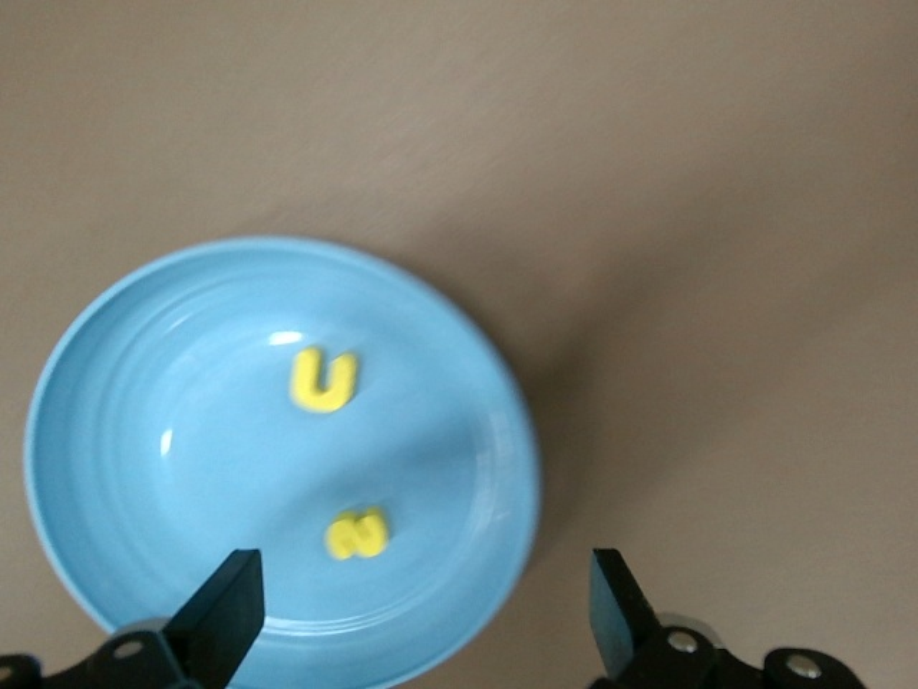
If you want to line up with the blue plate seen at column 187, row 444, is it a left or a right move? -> Left, as far as I can tell.
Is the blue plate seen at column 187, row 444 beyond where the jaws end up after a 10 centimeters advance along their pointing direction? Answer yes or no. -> No
